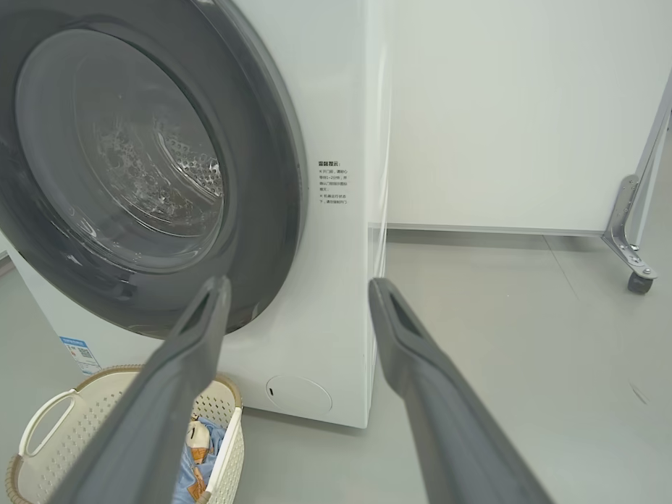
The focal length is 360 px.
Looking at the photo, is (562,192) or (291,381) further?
(562,192)

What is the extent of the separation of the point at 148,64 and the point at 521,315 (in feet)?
2.752

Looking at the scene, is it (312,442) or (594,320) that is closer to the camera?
(312,442)

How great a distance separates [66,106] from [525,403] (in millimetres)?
813

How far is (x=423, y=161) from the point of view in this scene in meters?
0.928

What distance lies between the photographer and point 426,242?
111.1 centimetres

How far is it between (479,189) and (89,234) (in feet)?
2.861

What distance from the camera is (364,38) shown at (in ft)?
0.946

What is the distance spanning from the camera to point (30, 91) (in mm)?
358

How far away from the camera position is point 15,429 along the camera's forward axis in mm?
576

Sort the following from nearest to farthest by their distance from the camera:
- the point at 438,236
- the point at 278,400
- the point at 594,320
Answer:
the point at 278,400 → the point at 594,320 → the point at 438,236

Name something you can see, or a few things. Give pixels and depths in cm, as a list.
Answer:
- washing machine (339, 299): 43.2 cm

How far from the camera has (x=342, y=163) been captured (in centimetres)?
34.4

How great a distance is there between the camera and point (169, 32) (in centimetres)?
27.5

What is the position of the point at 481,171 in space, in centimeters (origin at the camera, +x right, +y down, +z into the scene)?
(34.9, -19.7, 93.3)

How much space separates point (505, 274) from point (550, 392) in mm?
355

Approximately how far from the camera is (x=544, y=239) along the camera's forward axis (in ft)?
3.645

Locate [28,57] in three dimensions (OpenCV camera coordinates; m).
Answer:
(-0.329, -0.211, 0.331)
